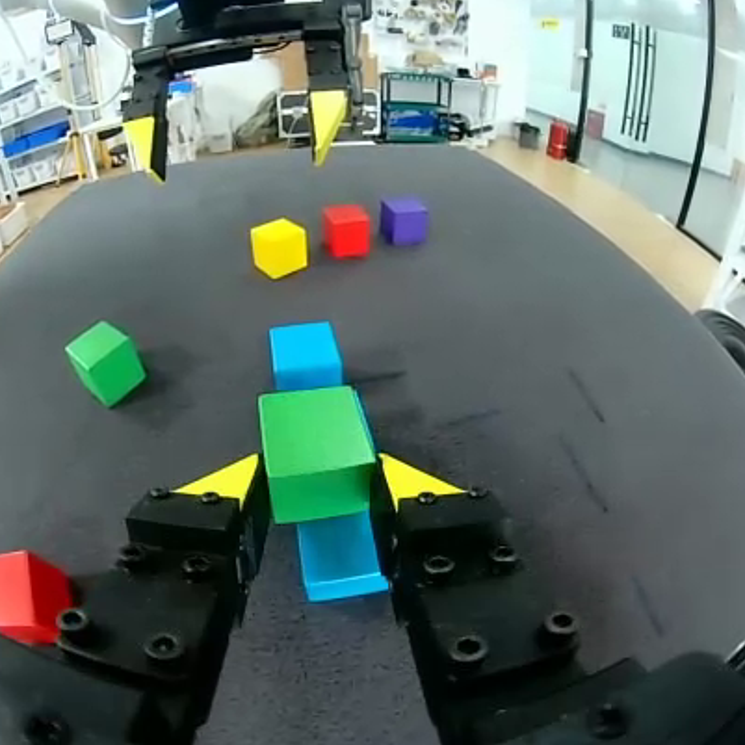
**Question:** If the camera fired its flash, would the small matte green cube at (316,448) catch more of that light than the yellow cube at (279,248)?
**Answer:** yes

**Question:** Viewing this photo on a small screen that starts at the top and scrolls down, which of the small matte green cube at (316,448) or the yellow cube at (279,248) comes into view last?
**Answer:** the small matte green cube

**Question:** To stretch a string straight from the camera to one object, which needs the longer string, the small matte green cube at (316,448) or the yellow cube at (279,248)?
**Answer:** the yellow cube

